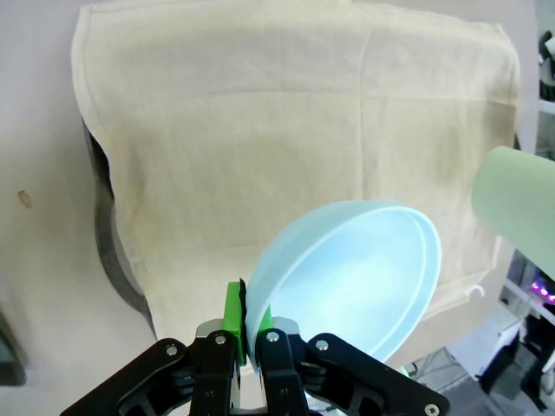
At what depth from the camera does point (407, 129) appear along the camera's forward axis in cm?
25.3

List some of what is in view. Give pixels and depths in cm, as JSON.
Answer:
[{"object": "mat", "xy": [259, 121], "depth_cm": 21.7}]

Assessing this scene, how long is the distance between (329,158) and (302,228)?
12.8 cm

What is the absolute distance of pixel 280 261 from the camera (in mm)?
124

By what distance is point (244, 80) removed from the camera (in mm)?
199

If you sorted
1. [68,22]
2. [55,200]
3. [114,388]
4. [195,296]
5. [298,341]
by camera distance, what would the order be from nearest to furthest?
[114,388] < [298,341] < [68,22] < [55,200] < [195,296]

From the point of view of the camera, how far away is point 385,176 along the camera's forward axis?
0.872 feet

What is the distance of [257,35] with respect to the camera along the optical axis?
0.603 feet

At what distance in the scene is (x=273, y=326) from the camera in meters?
0.121

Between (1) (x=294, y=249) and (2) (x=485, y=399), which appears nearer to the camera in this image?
(1) (x=294, y=249)

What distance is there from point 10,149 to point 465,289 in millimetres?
533

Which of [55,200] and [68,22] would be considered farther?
[55,200]

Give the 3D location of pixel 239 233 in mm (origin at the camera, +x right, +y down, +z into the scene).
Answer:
(-24, 15, 248)

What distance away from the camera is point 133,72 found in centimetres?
17.1

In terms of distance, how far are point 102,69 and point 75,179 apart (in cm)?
9.0

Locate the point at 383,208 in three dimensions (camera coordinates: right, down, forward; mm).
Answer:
(49, -3, 131)

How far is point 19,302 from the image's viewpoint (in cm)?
23.0

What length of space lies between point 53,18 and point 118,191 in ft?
0.470
